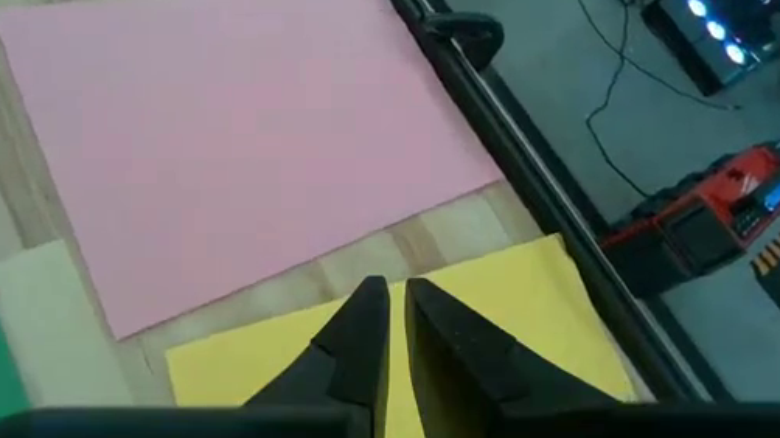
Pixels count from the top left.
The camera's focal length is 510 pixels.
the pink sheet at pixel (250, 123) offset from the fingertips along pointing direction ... 0.262m.
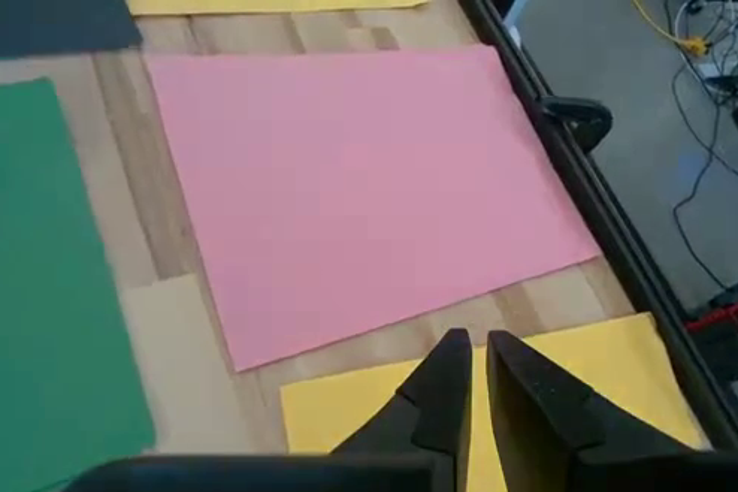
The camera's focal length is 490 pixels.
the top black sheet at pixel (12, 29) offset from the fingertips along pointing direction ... 0.249m.
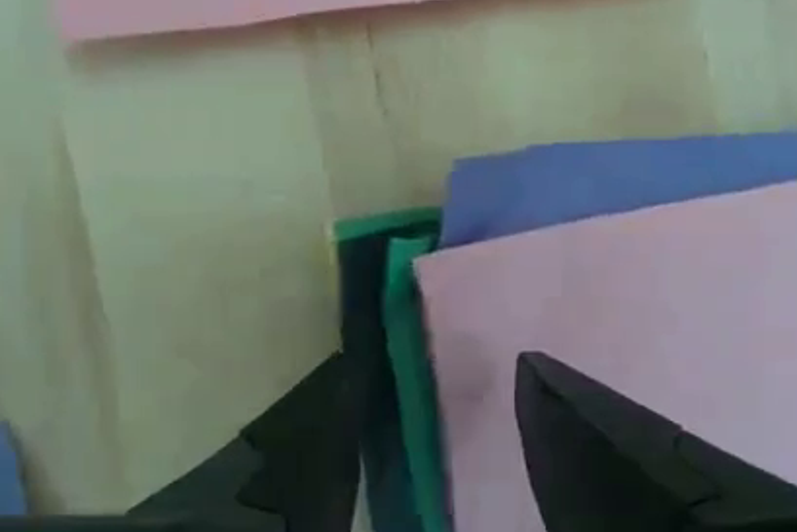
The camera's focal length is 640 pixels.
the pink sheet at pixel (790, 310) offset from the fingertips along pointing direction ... 0.033m.
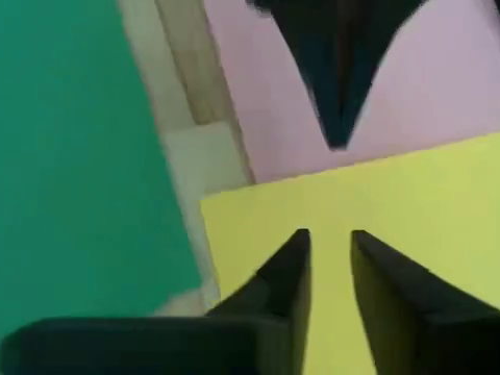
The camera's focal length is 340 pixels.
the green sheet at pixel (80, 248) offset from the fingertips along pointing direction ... 0.047m.
